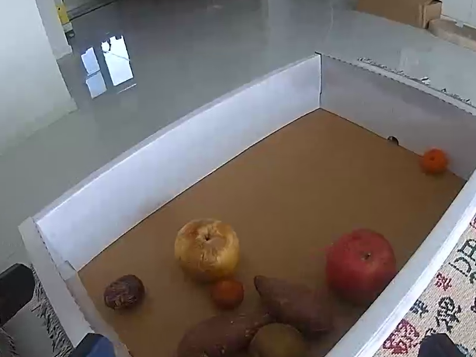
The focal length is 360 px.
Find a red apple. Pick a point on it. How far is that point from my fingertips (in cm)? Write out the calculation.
Where the fingertips would meet: at (267, 332), depth ≈ 12.9 cm
Red apple: at (360, 266), depth ≈ 30.1 cm
Forward = object depth - fingertip depth = 30.1 - 12.9 = 17.2 cm
Right of the fingertips ≈ 8.1 cm
Down from the fingertips ≈ -0.8 cm
Distance = √(forward² + right² + down²) = √(17.2² + 8.1² + (-0.8)²) = 19.0 cm
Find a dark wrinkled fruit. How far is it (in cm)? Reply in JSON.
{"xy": [123, 293], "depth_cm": 33.1}
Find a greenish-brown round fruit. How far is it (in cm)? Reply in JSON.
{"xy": [278, 349], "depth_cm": 27.2}
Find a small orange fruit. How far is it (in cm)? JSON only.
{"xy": [228, 293], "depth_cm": 32.9}
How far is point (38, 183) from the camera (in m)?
1.362
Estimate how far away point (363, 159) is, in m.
0.464
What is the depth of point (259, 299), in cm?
34.6
